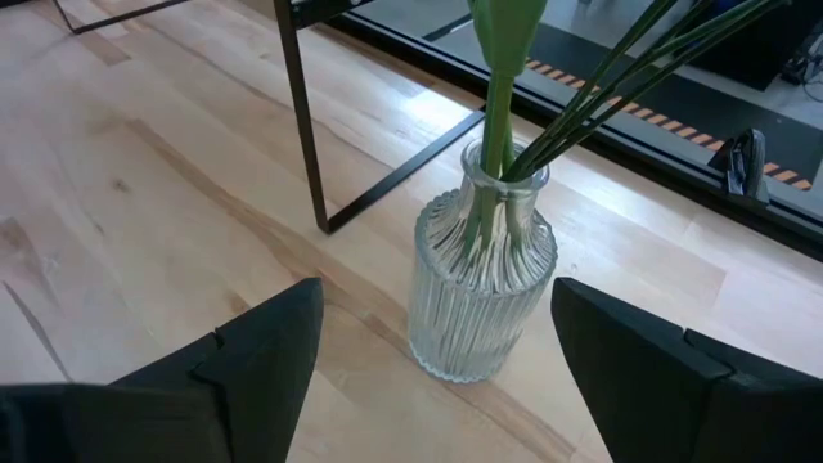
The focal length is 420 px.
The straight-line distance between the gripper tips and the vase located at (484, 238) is 2 inches.
